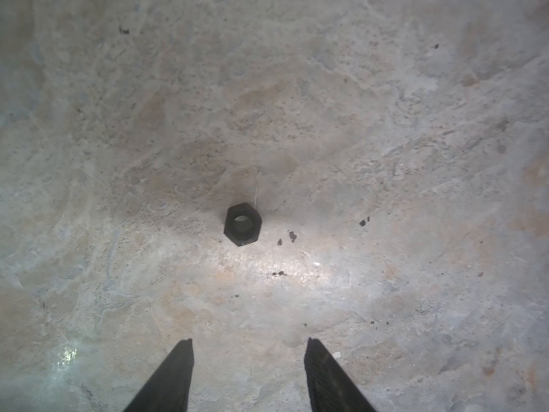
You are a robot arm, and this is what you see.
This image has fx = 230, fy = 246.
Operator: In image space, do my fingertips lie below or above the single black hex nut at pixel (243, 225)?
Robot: Below.
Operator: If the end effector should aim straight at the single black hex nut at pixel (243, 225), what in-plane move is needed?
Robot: Left by 2 millimetres; up by 24 millimetres.
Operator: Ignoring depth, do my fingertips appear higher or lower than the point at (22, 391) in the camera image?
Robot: Higher.
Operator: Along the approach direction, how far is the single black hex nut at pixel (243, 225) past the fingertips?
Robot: 57 millimetres.
